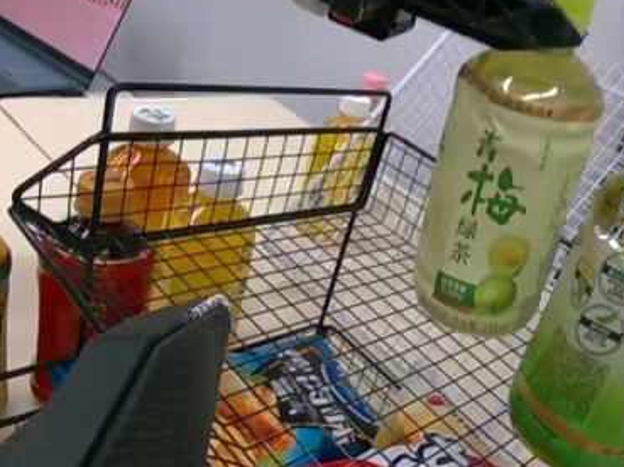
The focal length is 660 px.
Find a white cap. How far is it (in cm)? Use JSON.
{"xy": [222, 176], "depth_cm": 39.5}
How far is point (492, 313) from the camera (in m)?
0.288
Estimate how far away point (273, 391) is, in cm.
34.6
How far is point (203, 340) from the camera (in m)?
0.089
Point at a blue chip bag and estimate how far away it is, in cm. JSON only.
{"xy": [300, 417], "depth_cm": 34.3}
